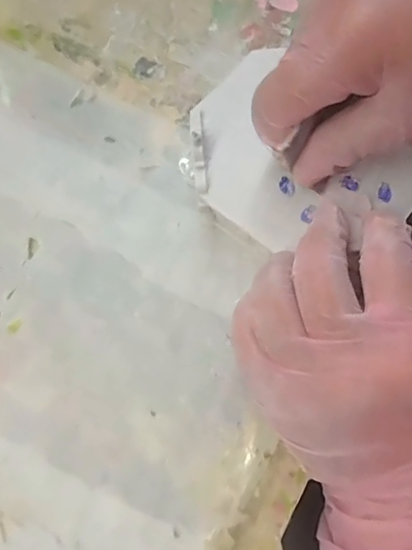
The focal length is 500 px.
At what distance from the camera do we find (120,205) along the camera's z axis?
10.86 inches

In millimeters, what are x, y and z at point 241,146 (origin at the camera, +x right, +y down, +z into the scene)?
(18, -63, 242)

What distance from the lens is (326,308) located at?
18.1 centimetres

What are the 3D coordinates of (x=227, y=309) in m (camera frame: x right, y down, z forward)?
(0.012, 0.017, 0.255)

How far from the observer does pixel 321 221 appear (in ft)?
0.670

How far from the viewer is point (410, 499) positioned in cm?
19.4

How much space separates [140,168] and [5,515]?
7.17 inches

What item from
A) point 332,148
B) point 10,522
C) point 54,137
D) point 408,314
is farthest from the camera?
point 54,137

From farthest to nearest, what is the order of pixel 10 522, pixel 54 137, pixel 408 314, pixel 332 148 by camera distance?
pixel 54 137 → pixel 10 522 → pixel 332 148 → pixel 408 314

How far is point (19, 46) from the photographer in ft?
1.039

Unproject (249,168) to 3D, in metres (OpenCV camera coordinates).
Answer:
(0.021, -0.052, 0.239)

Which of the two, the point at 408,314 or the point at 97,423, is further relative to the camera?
the point at 97,423

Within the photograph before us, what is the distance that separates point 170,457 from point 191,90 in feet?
0.670

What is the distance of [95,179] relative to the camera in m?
0.282

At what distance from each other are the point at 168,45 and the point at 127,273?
0.150m

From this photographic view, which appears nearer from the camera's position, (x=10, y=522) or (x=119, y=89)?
(x=10, y=522)

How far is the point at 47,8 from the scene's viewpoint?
326 mm

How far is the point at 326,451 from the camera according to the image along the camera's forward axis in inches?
7.80

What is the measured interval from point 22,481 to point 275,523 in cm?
11.6

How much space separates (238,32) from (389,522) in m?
0.280

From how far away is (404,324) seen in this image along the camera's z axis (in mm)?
176

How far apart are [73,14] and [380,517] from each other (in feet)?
1.085
